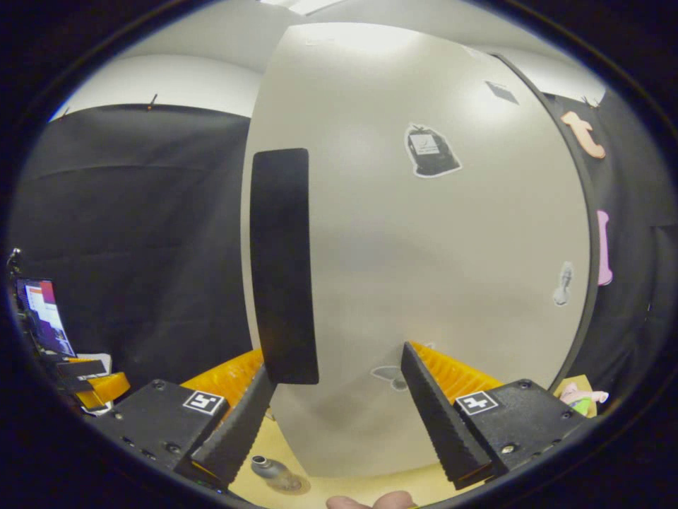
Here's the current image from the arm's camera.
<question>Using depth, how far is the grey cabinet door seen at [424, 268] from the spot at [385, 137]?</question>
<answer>About 4.6 in</answer>
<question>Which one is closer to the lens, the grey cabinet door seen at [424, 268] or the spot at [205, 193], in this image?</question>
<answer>The grey cabinet door seen at [424, 268]</answer>
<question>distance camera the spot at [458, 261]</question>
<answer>About 5.9 in</answer>
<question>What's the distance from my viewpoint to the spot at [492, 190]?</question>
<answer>About 5.8 in</answer>
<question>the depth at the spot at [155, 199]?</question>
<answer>About 23.5 in</answer>
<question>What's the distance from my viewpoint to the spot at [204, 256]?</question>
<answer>About 26.9 in</answer>
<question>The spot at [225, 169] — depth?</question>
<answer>About 30.3 in</answer>
